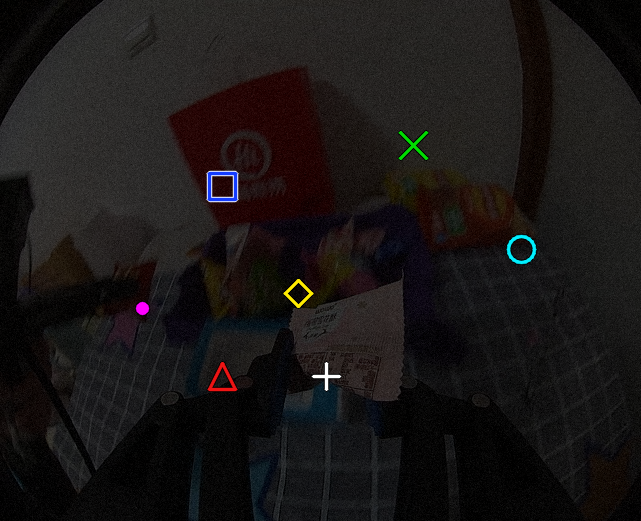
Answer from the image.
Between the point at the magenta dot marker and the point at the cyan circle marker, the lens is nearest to the point at the magenta dot marker.
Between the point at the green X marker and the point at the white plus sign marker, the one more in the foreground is the point at the white plus sign marker.
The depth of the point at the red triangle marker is 19.8 centimeters.
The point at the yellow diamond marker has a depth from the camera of 30.9 centimeters.
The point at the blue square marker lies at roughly 38.4 centimeters from the camera.
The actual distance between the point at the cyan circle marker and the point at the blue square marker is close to 51.0 centimeters.
